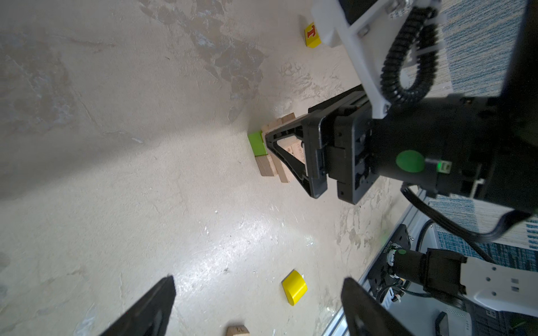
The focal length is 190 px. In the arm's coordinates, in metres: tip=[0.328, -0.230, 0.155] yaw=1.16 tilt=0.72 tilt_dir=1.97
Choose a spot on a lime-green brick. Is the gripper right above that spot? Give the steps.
Lime-green brick: at (255, 137)
Spot straight below the gripper: (191, 213)
Offset right in the picture ≈ 0.078 m
Offset up in the picture ≈ 0.087 m
Picture right, in the arm's axes = (cos(yaw), sin(yaw)) = (cos(1.16), sin(1.16)) = (0.399, 0.917)
Picture up, in the arm's axes = (-sin(yaw), cos(yaw)) = (-0.917, 0.399)
Move = offset right * picture right + offset up * picture up = 0.078 * (0.399, 0.917) + 0.087 * (-0.917, 0.399) = (-0.049, 0.106) m
Target = tip + move = (0.328, -0.230) + (-0.049, 0.106) = (0.279, -0.124) m
Distance to move = sqrt((-0.049)^2 + 0.106^2) = 0.117 m
Lined up (within 0.02 m)? 0.117 >= 0.02, so no
